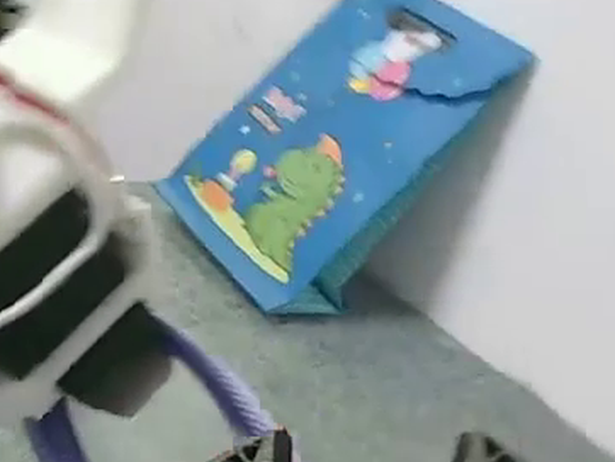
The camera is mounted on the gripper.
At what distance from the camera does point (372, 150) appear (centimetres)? Roughly 57.3 cm.
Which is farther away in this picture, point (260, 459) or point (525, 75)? Point (525, 75) is the more distant one.
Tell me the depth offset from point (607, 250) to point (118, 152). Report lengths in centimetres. Point (118, 152) sits 58.6 cm further back.
